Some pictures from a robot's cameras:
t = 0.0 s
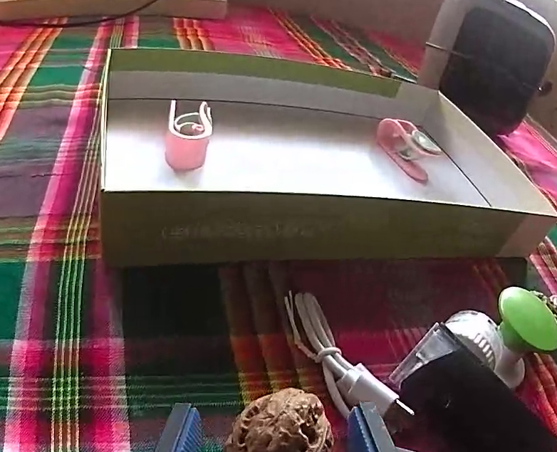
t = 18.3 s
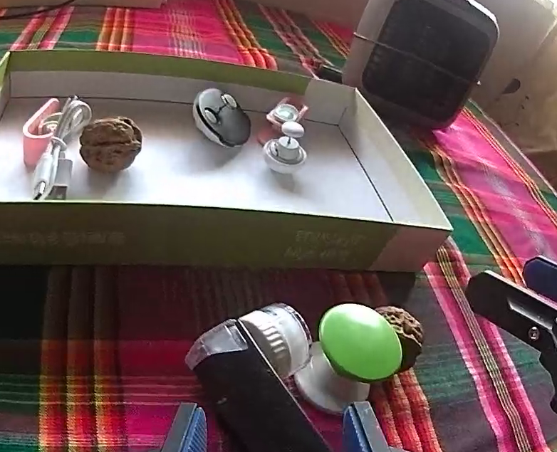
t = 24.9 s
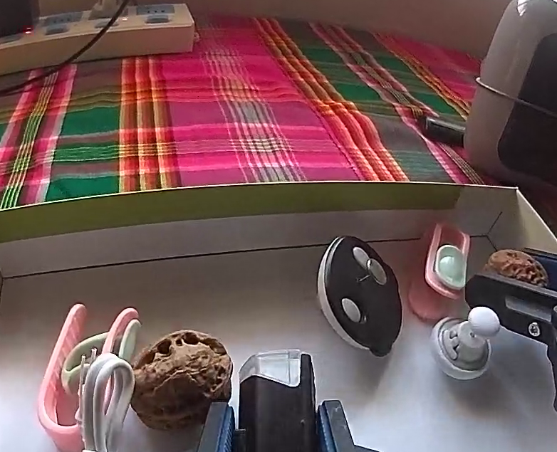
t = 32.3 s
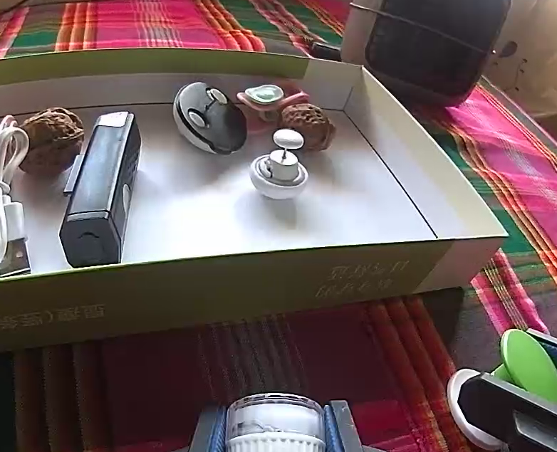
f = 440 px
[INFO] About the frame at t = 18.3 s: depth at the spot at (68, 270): 0.171 meters.
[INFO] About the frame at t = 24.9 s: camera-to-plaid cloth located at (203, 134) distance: 0.249 meters.
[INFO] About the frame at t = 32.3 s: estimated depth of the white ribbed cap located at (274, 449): 0.096 meters.
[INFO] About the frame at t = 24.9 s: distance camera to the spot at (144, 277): 0.165 meters.
